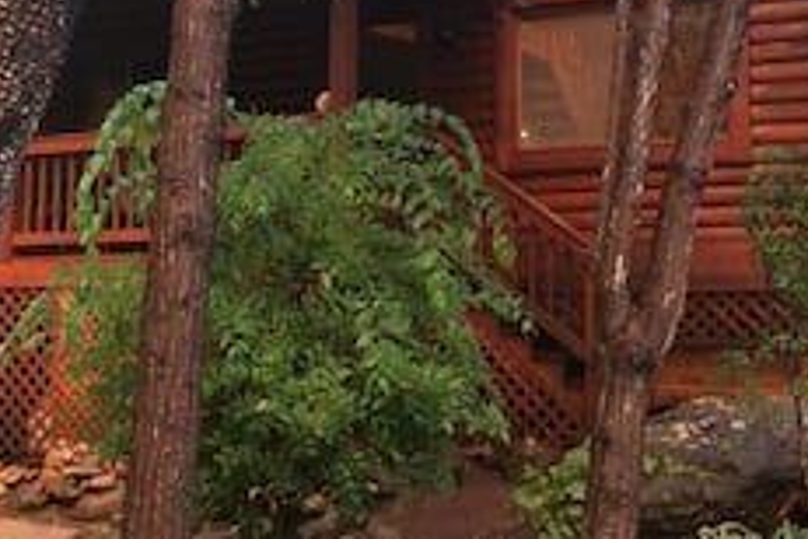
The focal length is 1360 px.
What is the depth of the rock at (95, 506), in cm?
883.6
